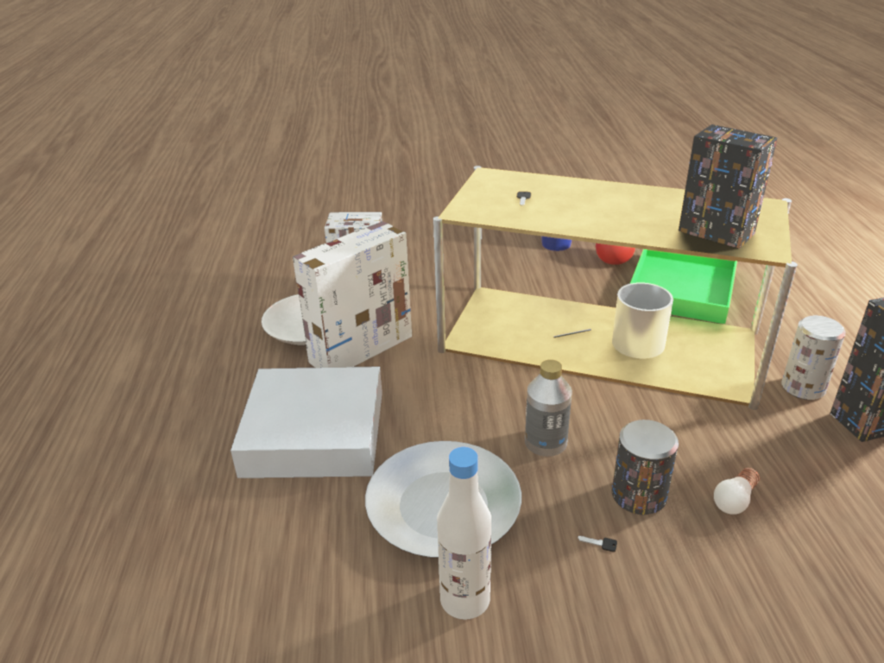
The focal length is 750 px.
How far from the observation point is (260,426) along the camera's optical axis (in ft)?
3.577

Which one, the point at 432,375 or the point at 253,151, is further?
the point at 253,151

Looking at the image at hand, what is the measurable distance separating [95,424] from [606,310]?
2.965ft

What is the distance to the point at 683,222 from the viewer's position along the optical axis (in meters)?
1.116

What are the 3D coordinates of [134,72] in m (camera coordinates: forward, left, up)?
(2.894, 1.183, 0.994)

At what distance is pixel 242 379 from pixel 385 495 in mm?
386

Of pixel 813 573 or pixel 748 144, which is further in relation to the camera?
pixel 748 144

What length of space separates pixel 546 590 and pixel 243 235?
44.54 inches

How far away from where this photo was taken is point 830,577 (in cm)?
91.7

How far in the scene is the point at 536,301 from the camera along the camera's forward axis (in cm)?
144.3

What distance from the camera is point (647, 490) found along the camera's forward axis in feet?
3.202

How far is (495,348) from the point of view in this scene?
132.0cm

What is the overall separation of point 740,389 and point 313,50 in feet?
8.177

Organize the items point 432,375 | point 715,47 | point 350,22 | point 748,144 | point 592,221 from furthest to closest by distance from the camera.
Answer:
point 350,22
point 715,47
point 432,375
point 592,221
point 748,144

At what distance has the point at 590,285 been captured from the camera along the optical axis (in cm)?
150.2

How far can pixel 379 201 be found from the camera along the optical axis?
6.096 feet

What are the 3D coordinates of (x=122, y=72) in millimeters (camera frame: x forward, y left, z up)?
(2908, 1235, 1002)
